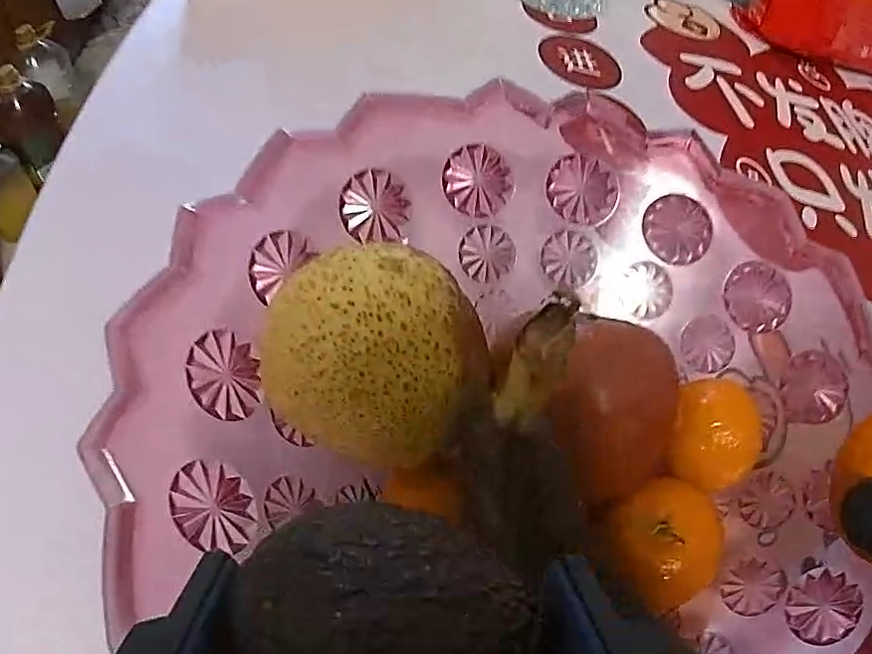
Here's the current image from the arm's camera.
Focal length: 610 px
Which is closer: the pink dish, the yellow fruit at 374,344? The yellow fruit sits closer.
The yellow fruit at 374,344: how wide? Maybe 0.06 m.
